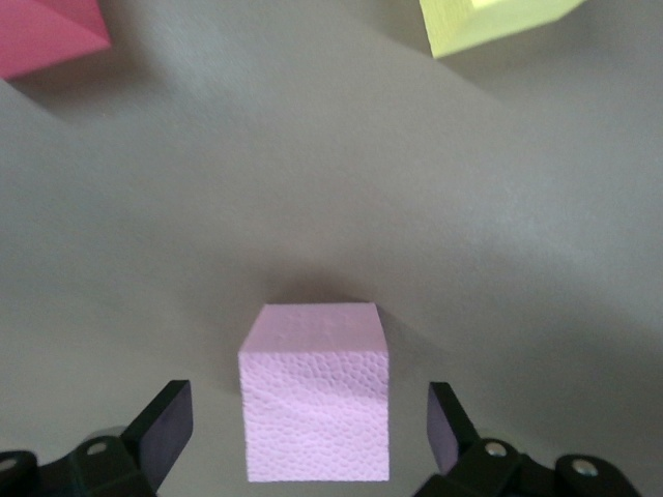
1. Would you say the yellow block near (459, 25) is left or right of the gripper?
right
2. In the wrist cam, what up/down offset separates the end effector's pointing axis from the yellow block near (459, 25) (metres)? No need to be exact. Digits only. Use signs: + is down.
-0.15
3. What is the full left/right, up/down, forward/back move of the jaws toward the pink block near (314, 359) (metres)? No need to be exact. Digits only. Count right and down and forward as positive.
(+0.00, -0.02, -0.01)
